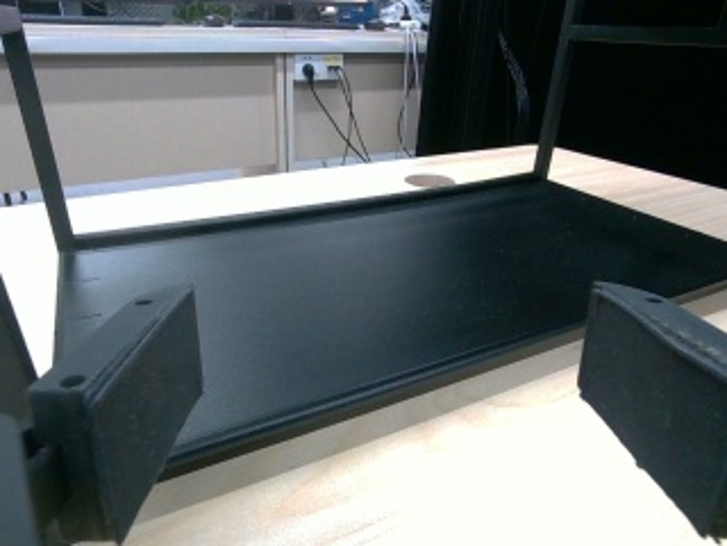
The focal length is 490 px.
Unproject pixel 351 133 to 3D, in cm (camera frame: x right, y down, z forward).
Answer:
(-3.9, -43.3, 153.0)

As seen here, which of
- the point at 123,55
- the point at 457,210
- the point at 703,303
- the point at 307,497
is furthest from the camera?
the point at 123,55

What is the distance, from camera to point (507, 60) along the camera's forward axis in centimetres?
123.0

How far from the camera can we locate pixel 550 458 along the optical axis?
0.508 ft

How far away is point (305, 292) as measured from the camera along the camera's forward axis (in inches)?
8.84

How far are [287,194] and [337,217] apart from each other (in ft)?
0.281

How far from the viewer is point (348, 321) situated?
0.676 ft

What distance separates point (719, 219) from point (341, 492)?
36.6cm

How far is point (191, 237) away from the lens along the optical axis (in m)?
0.268

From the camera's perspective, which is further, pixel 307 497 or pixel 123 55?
pixel 123 55

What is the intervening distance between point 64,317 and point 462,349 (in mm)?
162

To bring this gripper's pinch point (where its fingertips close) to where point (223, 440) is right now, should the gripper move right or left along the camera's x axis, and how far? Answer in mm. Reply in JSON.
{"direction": "left", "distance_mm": 48}

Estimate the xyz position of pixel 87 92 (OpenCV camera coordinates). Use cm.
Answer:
(-64.1, -42.0, 112.5)

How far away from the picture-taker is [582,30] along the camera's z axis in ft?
1.077

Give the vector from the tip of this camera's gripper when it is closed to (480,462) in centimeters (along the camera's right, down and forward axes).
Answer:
(2.9, 5.1, 3.8)

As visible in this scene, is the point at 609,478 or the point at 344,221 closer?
the point at 609,478

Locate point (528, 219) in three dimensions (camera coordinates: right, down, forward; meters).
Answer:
(0.104, -0.034, 0.315)

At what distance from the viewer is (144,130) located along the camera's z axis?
4.010 ft

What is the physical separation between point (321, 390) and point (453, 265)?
0.370ft

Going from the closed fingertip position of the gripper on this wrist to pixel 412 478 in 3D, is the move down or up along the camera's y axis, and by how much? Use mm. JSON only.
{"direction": "down", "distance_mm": 53}

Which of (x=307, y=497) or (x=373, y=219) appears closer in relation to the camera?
(x=307, y=497)

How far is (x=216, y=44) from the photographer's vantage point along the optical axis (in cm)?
121.1

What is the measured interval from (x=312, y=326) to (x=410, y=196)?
15.6 cm

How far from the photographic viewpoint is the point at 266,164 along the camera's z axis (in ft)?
4.698

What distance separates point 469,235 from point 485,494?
0.170m

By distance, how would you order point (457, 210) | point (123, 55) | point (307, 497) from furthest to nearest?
point (123, 55), point (457, 210), point (307, 497)

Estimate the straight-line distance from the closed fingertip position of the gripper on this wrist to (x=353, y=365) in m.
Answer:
0.074
